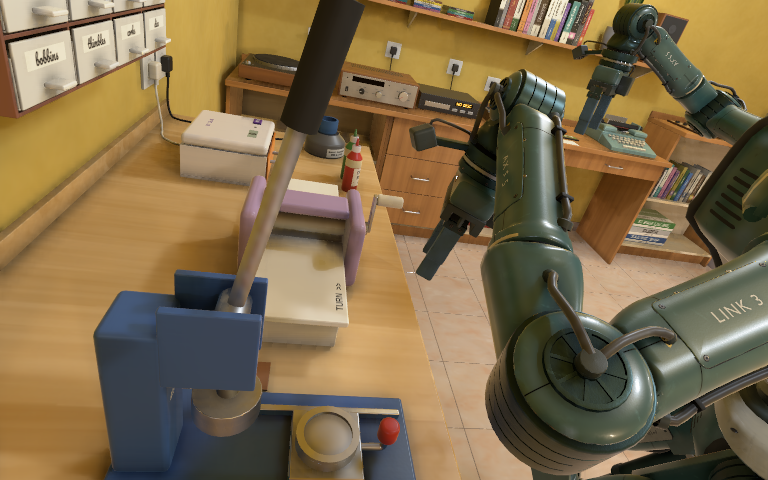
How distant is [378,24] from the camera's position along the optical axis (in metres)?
2.432

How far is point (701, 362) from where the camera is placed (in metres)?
0.268

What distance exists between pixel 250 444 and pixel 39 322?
0.328m

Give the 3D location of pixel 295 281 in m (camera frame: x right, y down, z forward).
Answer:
(-0.128, 0.060, 0.639)

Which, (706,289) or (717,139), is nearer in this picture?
(706,289)

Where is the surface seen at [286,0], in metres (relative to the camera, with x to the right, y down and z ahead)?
(-0.514, -1.263, 2.319)

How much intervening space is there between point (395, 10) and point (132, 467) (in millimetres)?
2498

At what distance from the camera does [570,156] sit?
2466mm

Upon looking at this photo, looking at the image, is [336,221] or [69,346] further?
[336,221]

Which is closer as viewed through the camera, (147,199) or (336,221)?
(336,221)

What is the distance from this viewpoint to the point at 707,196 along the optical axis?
1.958 ft

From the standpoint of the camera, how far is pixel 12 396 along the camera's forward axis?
1.522 ft

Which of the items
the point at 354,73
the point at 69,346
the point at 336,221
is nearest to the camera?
the point at 69,346

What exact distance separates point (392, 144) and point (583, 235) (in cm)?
174.8

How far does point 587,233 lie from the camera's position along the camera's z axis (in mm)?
3177

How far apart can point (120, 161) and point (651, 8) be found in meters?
1.123

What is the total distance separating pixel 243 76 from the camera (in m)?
2.058

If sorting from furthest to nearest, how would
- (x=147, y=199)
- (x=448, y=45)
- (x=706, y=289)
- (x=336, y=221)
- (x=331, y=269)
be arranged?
(x=448, y=45), (x=147, y=199), (x=336, y=221), (x=331, y=269), (x=706, y=289)

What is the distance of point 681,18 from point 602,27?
0.394m

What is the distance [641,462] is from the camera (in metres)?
0.892

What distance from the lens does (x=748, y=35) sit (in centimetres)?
271.7

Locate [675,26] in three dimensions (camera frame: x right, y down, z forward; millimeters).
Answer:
(1625, -1190, 2451)

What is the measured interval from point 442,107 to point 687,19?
1.478 metres
